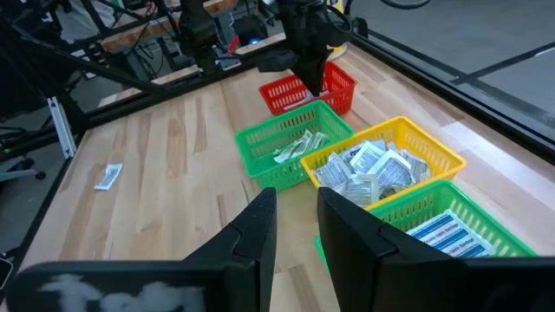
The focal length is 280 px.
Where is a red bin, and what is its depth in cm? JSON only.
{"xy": [284, 92], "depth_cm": 53.7}
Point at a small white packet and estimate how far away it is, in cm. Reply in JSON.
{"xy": [113, 170], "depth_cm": 54.6}
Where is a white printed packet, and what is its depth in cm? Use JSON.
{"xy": [444, 232], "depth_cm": 26.5}
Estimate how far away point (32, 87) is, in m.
0.618
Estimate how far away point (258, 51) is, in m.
0.757
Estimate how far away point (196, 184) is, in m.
0.456
